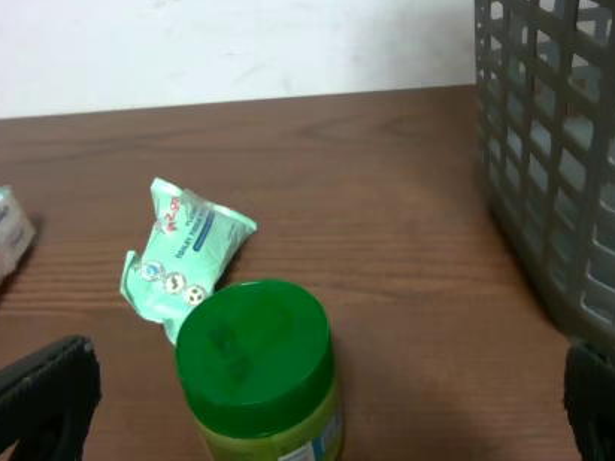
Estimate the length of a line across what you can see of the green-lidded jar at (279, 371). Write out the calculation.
Physical size: about 6.2 cm
Edge pixels: (181, 381), (334, 367)
Apparent size = sqrt((334 - 181)^2 + (381 - 367)^2) = 154 px
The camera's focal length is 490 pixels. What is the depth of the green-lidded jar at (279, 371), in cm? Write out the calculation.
Distance from the camera = focal length * physical size / apparent size = 490 * 6.2 / 154 = 19.7 cm
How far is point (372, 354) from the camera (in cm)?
29.1
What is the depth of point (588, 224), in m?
0.22
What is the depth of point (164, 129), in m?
0.57
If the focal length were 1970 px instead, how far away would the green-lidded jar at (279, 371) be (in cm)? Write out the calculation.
Distance from the camera = focal length * physical size / apparent size = 1970 * 6.2 / 154 = 79.3 cm
